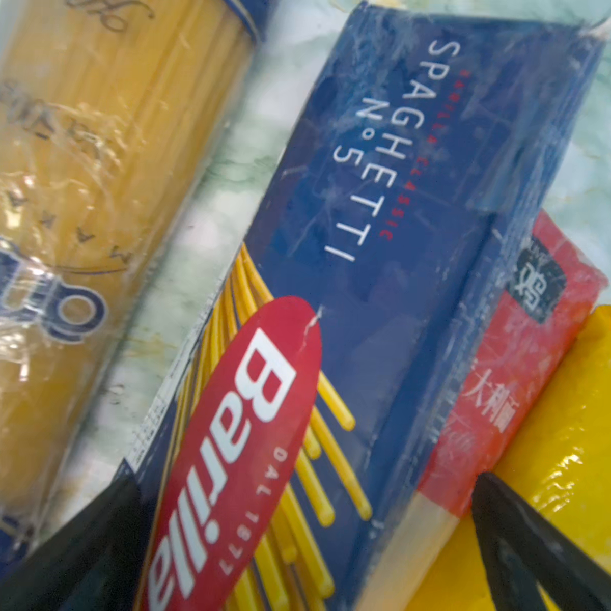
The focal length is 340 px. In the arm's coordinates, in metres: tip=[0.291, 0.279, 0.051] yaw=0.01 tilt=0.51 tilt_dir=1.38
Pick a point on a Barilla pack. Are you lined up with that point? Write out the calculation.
Barilla pack: at (283, 459)
Where the gripper would land: (302, 491)
Gap right in the image ~ -0.007 m
Gap up in the image ~ 0.020 m
Image right, in the arm's axes = (cos(yaw), sin(yaw)) = (cos(0.01), sin(0.01)) = (1.000, 0.010)
Image up, in the arm's axes = (-sin(yaw), cos(yaw)) = (-0.010, 1.000)
Move = gap right * image right + gap up * image up = -0.007 * (1.000, 0.010) + 0.020 * (-0.010, 1.000) = (-0.007, 0.020) m
Target = tip + move = (0.291, 0.279) + (-0.007, 0.020) = (0.284, 0.299) m
Distance to move = sqrt((-0.007)**2 + 0.020**2) = 0.021 m
Lined up (within 0.02 m)? 0.021 >= 0.02, so no
